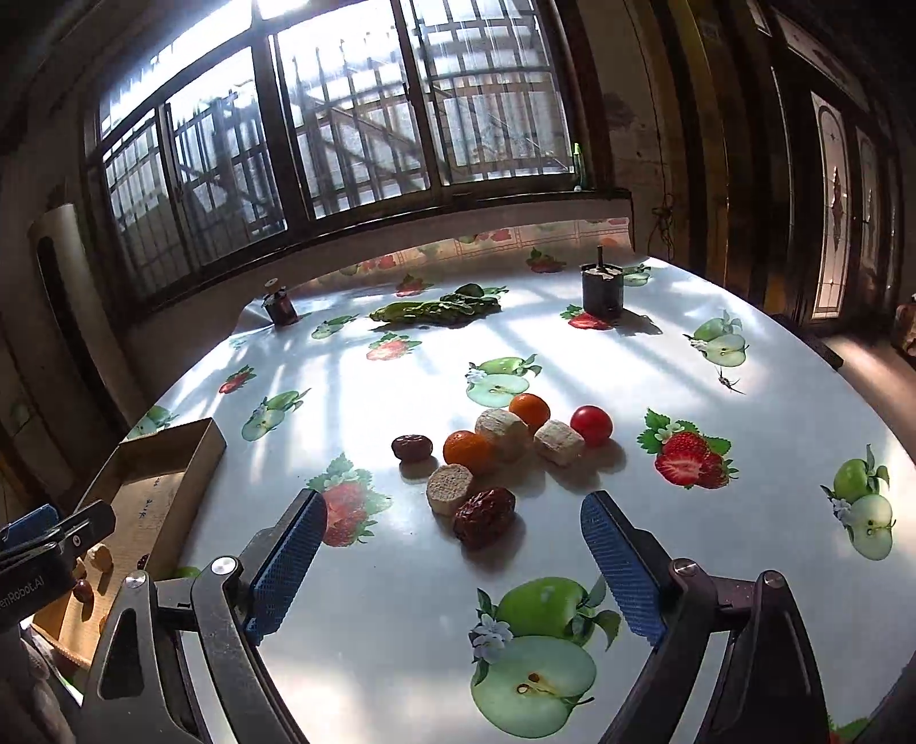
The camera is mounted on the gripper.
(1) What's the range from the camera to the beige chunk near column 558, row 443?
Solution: 23.0 centimeters
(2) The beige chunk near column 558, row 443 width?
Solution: 3.3 centimeters
